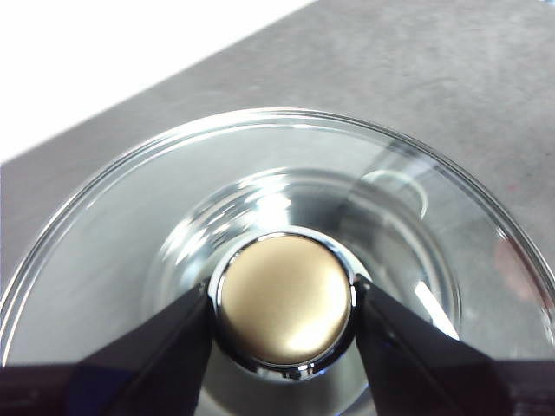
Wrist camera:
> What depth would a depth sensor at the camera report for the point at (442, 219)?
About 18.7 centimeters.
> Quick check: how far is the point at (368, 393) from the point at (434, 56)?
About 69.7 centimeters.
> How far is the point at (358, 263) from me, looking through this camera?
About 12.6 centimeters.
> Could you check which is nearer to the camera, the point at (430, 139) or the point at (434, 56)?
The point at (430, 139).
